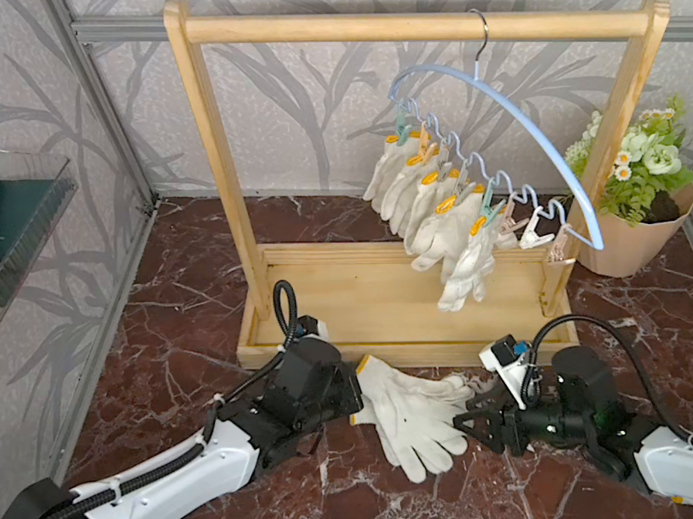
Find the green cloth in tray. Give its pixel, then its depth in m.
(1, 228), 0.738 m
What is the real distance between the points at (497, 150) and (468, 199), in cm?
42.7
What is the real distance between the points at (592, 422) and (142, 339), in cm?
76.2
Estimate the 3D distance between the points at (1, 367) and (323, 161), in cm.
67.2
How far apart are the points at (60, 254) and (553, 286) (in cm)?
84.1
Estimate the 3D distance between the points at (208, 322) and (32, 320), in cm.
27.3
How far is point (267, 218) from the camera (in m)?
1.200
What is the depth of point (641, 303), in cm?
105.8
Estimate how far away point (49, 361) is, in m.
0.932
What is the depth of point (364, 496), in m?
0.841
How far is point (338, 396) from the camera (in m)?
0.767
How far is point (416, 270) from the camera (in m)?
0.945
